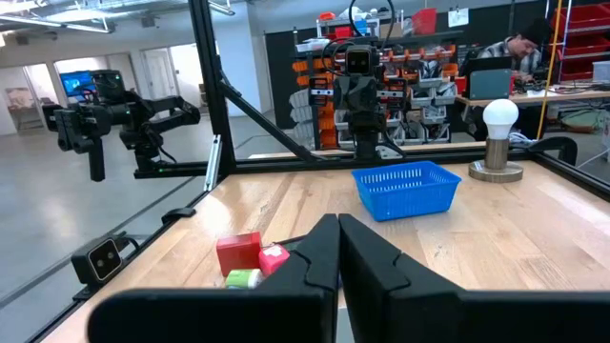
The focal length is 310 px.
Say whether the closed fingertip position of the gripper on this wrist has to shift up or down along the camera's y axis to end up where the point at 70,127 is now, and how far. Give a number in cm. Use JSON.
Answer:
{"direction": "up", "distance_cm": 10.3}

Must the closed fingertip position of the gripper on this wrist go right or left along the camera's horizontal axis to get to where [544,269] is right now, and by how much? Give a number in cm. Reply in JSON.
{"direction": "right", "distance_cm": 26.5}

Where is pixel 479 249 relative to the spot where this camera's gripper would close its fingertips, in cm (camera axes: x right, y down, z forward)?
(21.7, 8.1, 29.5)

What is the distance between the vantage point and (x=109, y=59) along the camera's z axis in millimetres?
4270

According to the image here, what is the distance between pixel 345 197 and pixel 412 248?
19.9cm

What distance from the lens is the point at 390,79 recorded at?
2.080 meters

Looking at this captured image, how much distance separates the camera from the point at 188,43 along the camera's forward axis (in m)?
4.314

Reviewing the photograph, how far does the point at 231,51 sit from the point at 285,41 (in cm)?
120.9

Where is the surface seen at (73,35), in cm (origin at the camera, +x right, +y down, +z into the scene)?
(-312.4, -184.4, 412.2)

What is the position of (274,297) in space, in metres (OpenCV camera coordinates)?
(-0.004, 0.014, 0.035)

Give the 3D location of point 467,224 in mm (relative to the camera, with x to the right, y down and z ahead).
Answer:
(243, 78, 465)

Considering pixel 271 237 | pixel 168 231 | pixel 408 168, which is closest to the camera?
pixel 271 237

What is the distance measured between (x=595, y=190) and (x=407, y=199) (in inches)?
12.96

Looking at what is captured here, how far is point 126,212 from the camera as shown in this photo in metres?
2.760

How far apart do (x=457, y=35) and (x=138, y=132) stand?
6.568 feet

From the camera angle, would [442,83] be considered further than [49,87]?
No

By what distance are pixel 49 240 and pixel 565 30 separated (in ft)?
16.062

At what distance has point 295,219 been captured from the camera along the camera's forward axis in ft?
1.752

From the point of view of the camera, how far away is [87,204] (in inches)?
119.77

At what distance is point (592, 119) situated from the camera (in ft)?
9.521

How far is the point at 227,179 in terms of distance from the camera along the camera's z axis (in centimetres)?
77.2

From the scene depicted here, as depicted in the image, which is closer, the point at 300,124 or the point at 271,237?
the point at 271,237

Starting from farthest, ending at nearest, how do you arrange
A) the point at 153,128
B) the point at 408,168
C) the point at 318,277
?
the point at 153,128
the point at 408,168
the point at 318,277

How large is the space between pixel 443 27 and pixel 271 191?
3.571 metres

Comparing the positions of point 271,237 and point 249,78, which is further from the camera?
point 249,78

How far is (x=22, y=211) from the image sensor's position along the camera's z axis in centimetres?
295.2

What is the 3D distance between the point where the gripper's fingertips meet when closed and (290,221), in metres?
0.430
